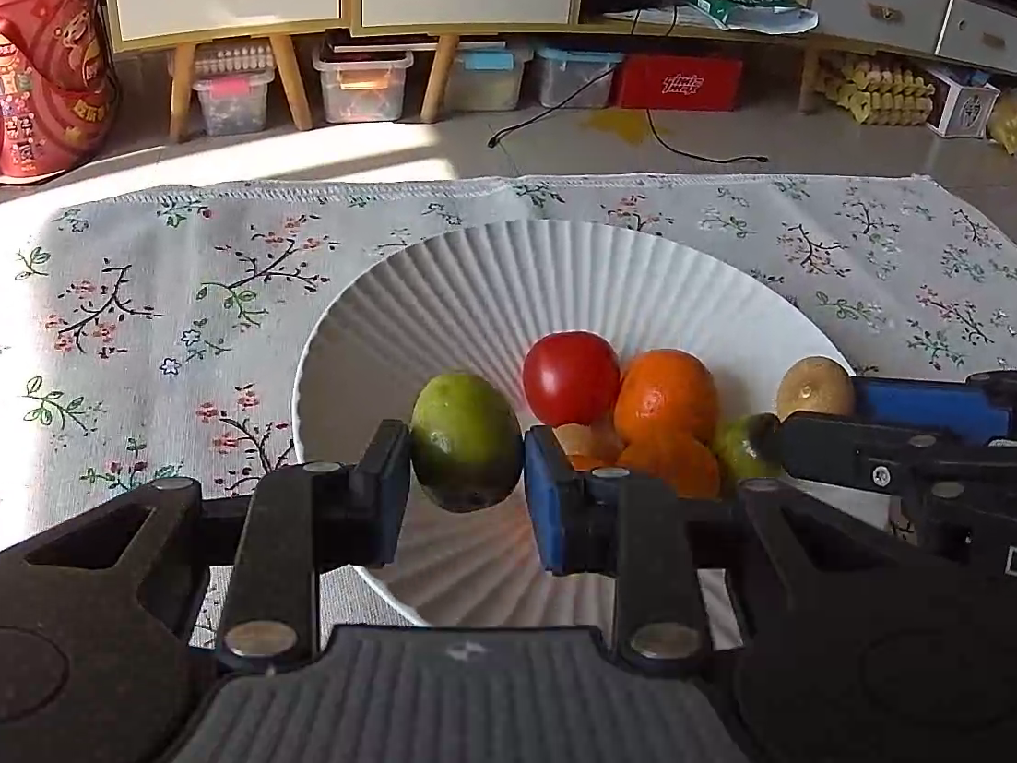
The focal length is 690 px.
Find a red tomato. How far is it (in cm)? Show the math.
Pixel: (570, 373)
Edge pixels: (523, 382), (618, 375)
Apparent span = sqrt((618 - 523)^2 + (382 - 375)^2) = 95 px
Real span: about 3.5 cm
Distance from the camera = focal length * real span / apparent span = 690 * 3.5 / 95 = 25.4 cm
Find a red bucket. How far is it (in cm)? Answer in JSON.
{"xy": [32, 40], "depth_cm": 89.5}
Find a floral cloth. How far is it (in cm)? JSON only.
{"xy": [48, 360], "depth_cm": 26.1}
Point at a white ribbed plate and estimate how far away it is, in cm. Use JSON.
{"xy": [467, 297], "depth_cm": 27.9}
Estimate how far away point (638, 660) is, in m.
0.057
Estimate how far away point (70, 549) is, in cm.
7.4
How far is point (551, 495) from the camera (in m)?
0.106
